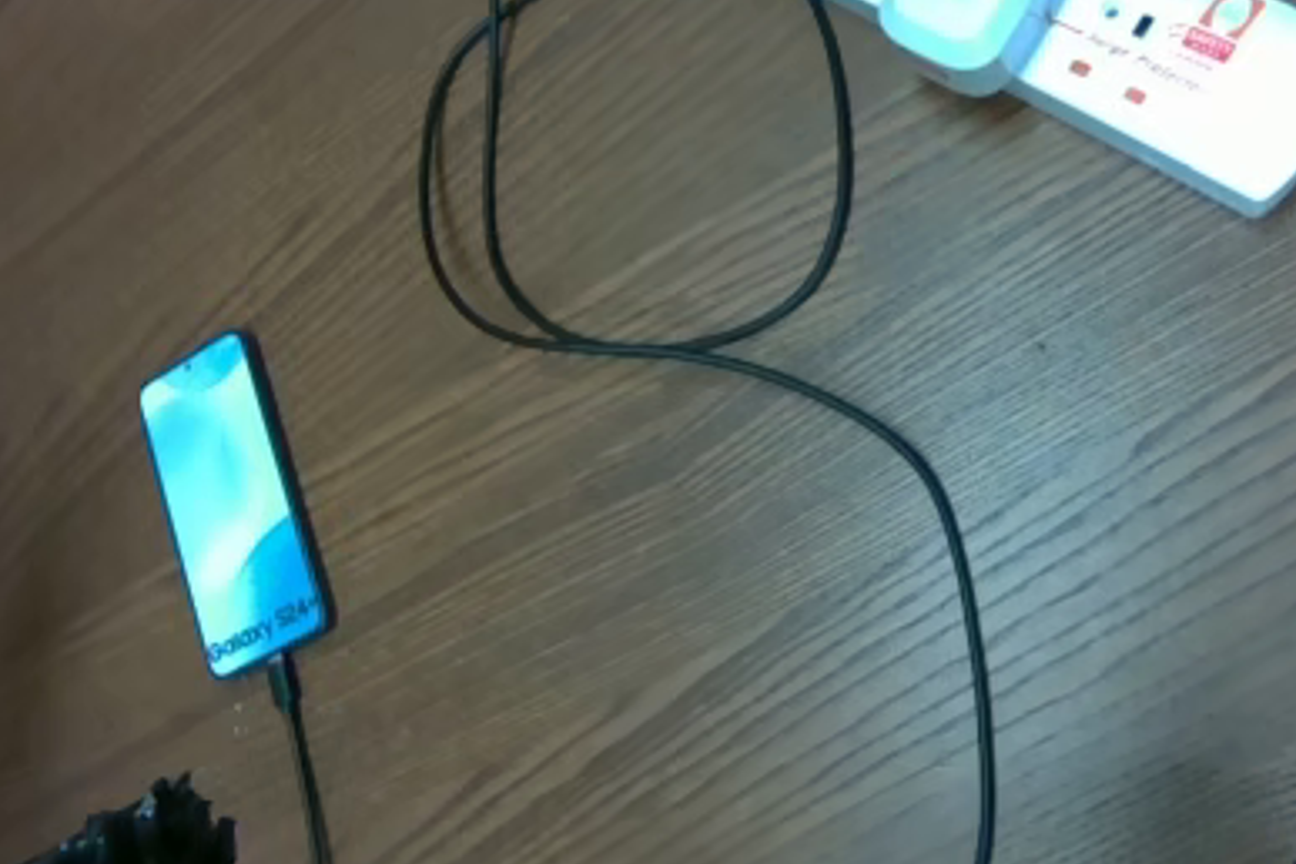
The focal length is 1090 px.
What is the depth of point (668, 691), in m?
0.443
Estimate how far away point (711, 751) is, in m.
0.434
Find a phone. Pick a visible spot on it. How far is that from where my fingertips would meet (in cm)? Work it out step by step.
Where the fingertips would meet: pixel (771, 854), depth ≈ 9.5 cm
Phone: pixel (242, 540), depth ≈ 51.7 cm
Ahead = object depth - fingertip depth = 51.7 - 9.5 = 42.2 cm
Right of the fingertips ≈ -25.3 cm
Down from the fingertips ≈ 0.6 cm
Total distance = √(ahead² + right² + down²) = √(42.2² + (-25.3)² + 0.6²) = 49.2 cm
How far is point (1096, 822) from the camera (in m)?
0.382
